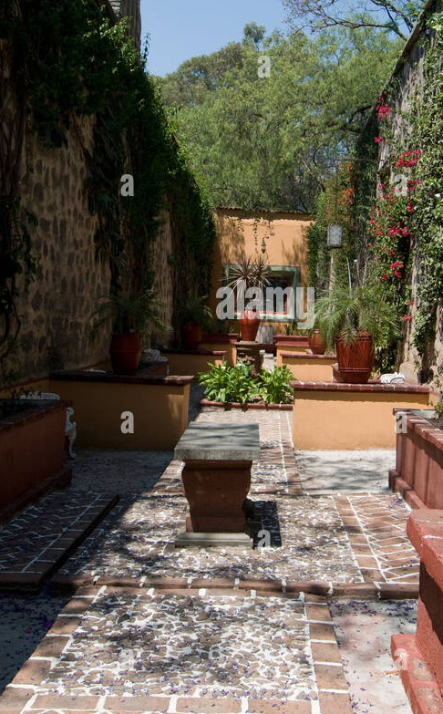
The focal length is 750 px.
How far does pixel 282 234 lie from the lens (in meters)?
20.4

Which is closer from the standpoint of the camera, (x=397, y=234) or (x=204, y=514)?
(x=204, y=514)

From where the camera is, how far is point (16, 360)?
690 cm

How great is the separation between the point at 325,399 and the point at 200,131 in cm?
1855

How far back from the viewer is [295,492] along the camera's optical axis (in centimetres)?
641

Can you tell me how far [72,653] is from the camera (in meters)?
3.43

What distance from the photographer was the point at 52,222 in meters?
7.91

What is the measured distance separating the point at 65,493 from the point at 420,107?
19.4 feet

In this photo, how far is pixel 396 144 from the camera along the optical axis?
1006cm

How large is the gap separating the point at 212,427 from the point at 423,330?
3.37 m

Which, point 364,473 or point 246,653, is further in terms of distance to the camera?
point 364,473

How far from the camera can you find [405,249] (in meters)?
9.64

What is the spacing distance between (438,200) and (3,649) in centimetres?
582

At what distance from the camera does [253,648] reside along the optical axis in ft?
11.5

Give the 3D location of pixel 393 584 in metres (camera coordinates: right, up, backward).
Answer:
(0.98, -1.30, -4.26)

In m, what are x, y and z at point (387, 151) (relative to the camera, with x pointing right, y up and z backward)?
(2.47, 3.04, -10.98)

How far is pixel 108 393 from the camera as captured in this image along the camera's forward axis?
8.30m

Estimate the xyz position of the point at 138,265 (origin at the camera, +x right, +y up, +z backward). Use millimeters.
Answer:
(-1283, 1419, -11741)

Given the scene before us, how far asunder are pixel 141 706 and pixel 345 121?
18.9 metres

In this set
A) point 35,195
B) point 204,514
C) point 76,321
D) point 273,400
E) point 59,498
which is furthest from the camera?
point 273,400

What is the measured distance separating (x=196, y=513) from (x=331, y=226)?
36.5ft

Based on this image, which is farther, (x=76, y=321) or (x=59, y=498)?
(x=76, y=321)

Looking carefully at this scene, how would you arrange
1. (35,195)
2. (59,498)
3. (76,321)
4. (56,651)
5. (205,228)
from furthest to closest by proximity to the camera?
(205,228) > (76,321) > (35,195) > (59,498) > (56,651)
